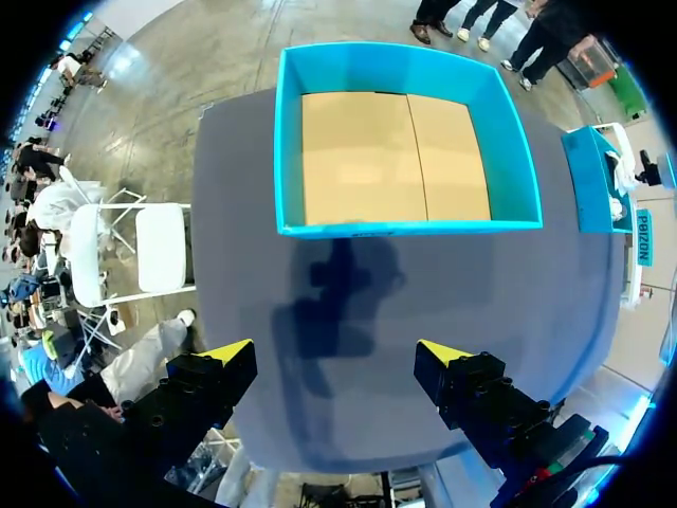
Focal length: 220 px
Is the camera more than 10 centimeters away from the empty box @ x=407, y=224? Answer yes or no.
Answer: yes
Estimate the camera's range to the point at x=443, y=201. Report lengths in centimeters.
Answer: Close to 36.0 centimeters.
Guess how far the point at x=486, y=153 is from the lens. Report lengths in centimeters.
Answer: Approximately 33.1 centimeters.
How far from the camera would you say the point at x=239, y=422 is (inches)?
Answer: 15.9 inches or so.
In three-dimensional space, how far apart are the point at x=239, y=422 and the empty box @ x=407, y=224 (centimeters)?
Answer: I get 56.8 centimeters.
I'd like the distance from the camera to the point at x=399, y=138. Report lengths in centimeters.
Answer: About 35.4 centimeters from the camera.
